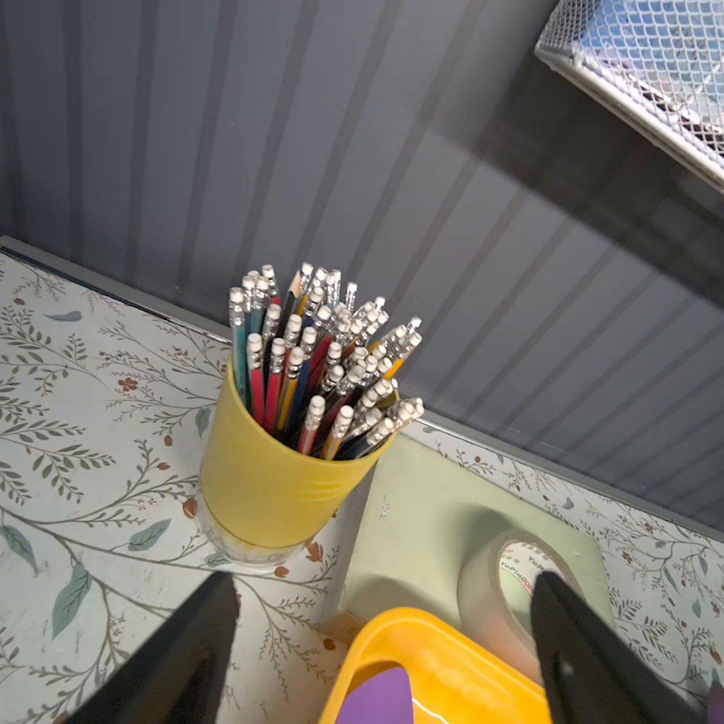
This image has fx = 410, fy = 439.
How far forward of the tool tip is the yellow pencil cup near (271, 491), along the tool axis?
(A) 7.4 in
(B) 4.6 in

B

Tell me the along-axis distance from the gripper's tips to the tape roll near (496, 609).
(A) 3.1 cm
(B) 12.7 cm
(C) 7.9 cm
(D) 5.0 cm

B

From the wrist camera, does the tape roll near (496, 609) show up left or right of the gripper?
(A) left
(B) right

B

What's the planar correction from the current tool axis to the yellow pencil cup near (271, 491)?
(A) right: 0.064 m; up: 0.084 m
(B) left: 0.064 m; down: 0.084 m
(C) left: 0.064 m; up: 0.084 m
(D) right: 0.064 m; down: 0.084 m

B

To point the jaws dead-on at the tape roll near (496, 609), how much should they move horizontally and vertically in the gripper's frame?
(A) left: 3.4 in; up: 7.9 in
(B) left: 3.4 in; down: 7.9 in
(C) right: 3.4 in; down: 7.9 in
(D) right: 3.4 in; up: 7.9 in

C

